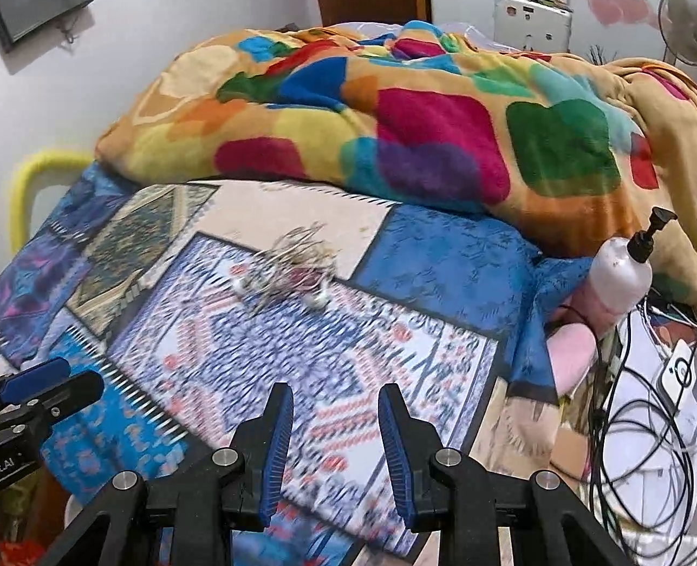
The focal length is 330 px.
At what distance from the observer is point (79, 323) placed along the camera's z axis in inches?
11.94

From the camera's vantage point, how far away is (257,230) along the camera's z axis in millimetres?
337

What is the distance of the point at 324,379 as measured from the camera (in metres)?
0.236

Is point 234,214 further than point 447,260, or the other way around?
point 234,214

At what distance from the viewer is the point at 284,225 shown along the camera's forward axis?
1.094ft

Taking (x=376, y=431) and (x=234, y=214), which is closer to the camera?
(x=376, y=431)

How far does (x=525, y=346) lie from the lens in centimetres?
24.5

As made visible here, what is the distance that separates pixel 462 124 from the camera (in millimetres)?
335

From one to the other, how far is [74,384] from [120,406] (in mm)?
138

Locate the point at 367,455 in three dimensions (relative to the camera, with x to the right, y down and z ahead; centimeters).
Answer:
(1.4, 11.3, 20.0)

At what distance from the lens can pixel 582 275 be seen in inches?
11.34

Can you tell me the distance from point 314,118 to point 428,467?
0.427 meters

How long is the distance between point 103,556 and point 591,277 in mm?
396

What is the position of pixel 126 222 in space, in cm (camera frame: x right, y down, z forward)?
(-31.9, -9.5, 40.5)

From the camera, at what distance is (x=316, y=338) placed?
0.256m

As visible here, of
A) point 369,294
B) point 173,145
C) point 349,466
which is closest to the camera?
point 349,466

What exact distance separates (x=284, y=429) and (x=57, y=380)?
7.20 inches
